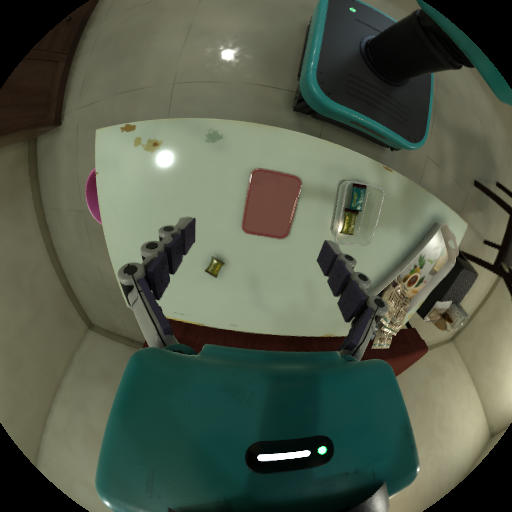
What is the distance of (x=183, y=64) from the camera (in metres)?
0.401

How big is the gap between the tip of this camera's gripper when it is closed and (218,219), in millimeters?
215

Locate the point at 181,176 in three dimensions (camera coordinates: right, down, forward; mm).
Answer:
(-136, -145, 295)

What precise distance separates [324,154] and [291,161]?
0.062 m

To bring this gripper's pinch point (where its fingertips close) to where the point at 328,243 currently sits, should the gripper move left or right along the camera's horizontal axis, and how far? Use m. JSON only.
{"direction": "right", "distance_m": 0.057}

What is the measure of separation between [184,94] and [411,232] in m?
0.892

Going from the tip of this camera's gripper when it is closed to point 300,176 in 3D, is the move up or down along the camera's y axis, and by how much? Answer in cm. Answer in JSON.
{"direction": "up", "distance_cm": 12.8}

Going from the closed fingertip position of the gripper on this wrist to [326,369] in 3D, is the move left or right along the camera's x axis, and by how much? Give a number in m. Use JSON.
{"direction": "right", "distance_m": 0.016}

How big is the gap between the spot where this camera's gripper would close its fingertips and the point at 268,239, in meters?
0.218

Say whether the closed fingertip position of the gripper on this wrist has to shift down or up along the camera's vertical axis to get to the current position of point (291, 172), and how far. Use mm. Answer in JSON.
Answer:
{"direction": "up", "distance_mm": 133}

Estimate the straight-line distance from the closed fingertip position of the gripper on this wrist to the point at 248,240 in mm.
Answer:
219

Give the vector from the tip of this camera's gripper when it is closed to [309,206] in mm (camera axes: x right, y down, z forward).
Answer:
(97, -81, 177)

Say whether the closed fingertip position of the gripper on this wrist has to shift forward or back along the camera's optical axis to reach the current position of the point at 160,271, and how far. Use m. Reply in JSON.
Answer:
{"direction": "back", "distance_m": 0.060}

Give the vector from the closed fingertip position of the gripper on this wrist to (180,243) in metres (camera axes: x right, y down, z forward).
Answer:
(-0.054, 0.003, -0.033)

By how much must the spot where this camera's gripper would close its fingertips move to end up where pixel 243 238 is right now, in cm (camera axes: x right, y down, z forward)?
(-2.8, -2.3, 21.5)

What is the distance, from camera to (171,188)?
30.6cm

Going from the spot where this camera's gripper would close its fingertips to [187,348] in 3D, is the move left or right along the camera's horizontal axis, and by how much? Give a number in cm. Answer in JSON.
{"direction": "left", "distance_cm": 2.6}

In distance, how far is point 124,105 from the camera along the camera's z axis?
465 mm

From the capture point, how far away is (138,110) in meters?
0.493
